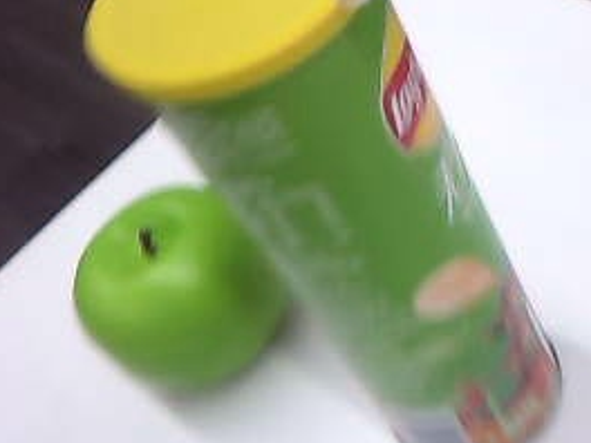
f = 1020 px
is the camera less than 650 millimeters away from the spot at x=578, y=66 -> yes
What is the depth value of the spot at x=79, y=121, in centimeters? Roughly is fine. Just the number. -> 168
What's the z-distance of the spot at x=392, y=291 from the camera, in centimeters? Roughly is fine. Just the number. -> 28
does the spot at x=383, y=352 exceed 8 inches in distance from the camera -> yes
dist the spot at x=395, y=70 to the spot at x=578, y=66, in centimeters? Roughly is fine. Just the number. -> 26
